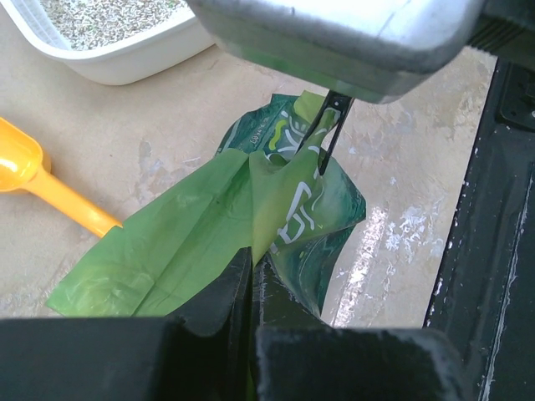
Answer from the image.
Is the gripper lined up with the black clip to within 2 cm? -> No.
